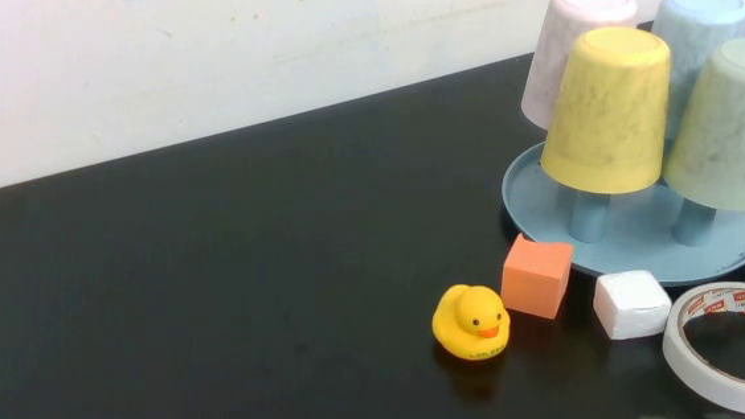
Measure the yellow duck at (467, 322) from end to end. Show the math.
Physical size ≈ 4.6 cm
Endpoints: (433, 322), (508, 322)
Size in pixels = 508 - 433 = 75 px
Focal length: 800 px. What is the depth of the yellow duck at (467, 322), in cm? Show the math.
Distance = focal length · physical size / size in pixels = 800 · 4.6 / 75 = 49.1 cm
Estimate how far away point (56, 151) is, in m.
0.66
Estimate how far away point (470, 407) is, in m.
0.46
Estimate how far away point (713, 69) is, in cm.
46.6
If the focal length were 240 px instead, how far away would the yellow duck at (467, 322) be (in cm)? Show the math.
Distance = focal length · physical size / size in pixels = 240 · 4.6 / 75 = 14.7 cm
